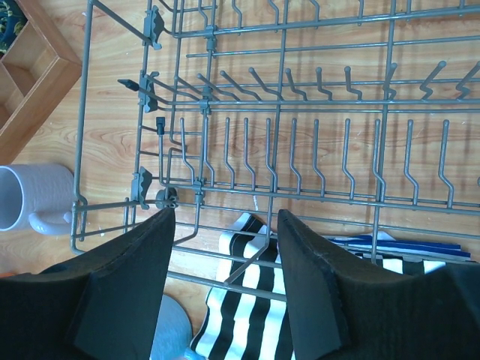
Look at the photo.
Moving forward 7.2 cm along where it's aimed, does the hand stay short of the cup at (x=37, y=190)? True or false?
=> true
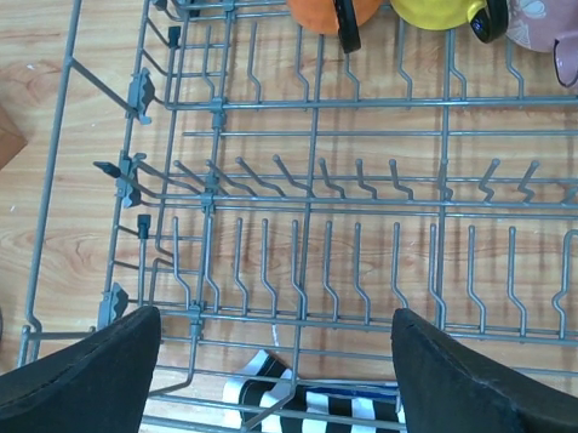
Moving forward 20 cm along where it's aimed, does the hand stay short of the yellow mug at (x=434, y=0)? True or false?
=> true
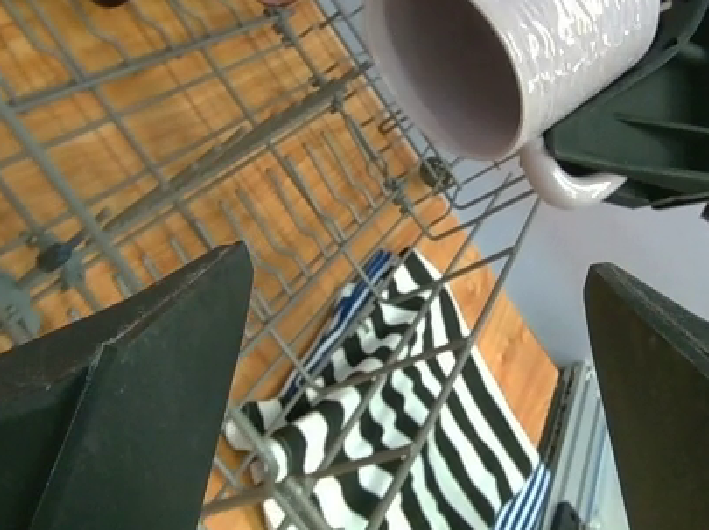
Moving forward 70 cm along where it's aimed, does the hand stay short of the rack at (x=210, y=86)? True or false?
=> false
